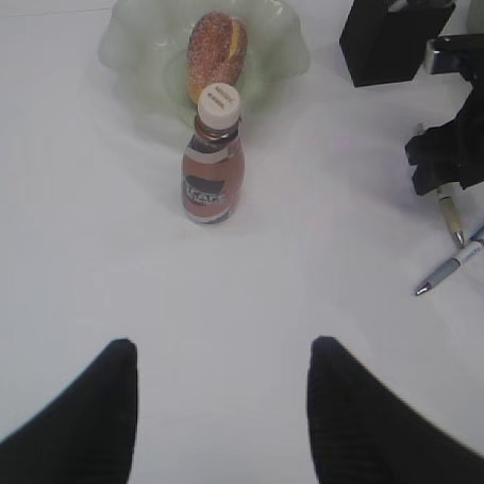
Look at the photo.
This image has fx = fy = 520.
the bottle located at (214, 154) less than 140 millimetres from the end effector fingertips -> Nope
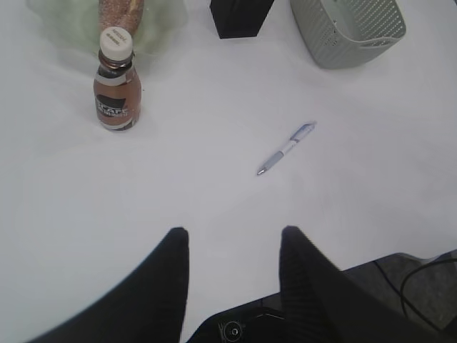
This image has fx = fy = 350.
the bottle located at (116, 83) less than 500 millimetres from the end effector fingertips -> Yep
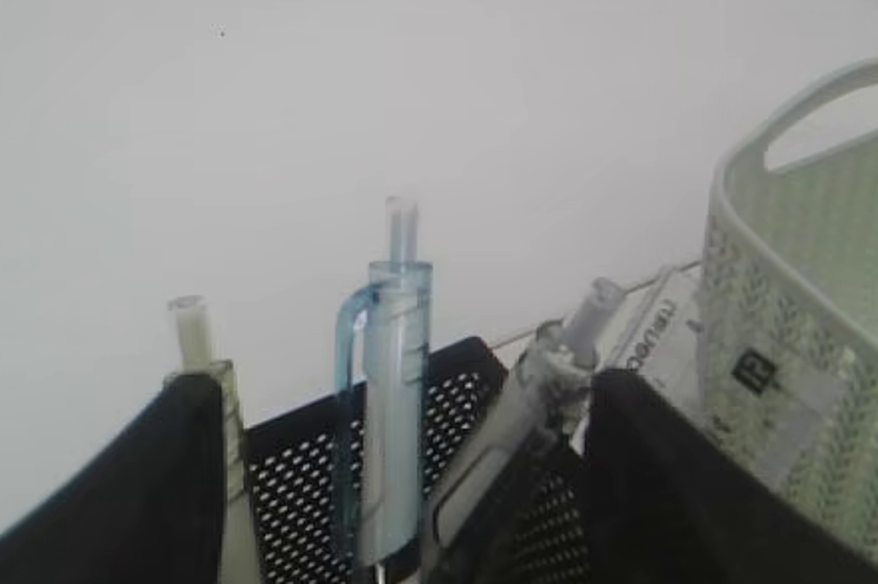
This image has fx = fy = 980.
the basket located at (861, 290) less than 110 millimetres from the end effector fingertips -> Nope
